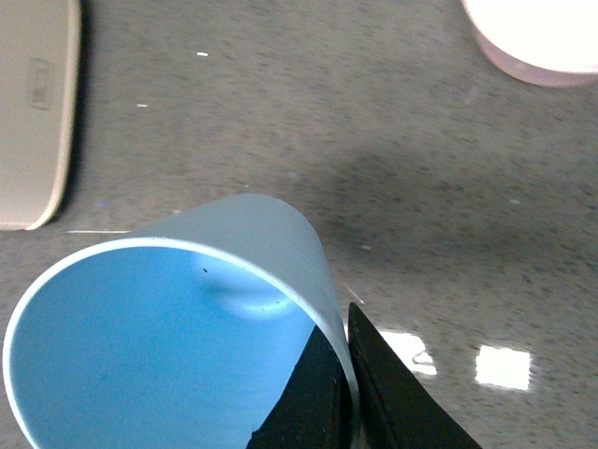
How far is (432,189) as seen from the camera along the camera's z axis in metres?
0.23

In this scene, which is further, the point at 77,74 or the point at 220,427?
the point at 77,74

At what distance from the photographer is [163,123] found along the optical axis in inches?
11.95

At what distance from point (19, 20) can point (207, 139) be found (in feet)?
0.54

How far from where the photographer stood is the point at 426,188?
234 mm

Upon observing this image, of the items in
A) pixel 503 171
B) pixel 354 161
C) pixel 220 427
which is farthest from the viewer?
pixel 354 161

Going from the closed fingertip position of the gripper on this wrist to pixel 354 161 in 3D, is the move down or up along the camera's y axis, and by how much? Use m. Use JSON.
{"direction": "up", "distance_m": 0.068}

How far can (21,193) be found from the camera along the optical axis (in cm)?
29.2

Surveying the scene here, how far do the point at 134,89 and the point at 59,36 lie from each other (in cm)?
7.1

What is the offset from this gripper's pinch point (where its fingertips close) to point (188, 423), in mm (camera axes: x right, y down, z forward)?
(-44, 41, 19)

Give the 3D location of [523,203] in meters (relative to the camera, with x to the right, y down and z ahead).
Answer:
(0.131, -0.015, 0.216)

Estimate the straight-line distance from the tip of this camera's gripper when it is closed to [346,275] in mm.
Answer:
150

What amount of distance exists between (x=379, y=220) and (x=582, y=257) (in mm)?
114

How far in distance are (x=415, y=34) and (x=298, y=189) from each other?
12.7 centimetres

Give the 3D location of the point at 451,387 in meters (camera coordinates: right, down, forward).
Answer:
(0.092, 0.096, 0.224)

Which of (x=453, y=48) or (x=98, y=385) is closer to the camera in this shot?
(x=98, y=385)

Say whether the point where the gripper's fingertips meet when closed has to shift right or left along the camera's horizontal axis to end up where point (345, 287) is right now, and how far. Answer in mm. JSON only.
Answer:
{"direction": "right", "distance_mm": 23}

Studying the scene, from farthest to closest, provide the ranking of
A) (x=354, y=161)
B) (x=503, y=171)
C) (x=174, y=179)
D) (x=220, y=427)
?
(x=174, y=179), (x=354, y=161), (x=503, y=171), (x=220, y=427)

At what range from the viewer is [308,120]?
0.859 ft

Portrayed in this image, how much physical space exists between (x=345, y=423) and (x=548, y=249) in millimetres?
191

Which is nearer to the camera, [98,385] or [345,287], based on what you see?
[98,385]

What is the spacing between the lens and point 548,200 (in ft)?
0.69

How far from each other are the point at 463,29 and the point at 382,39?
0.164ft

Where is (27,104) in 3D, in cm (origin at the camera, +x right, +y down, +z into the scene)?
(-21.2, -9.7, 28.7)

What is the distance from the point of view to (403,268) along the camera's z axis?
236mm

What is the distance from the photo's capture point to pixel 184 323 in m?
0.15

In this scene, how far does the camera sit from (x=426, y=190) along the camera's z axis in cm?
23.4
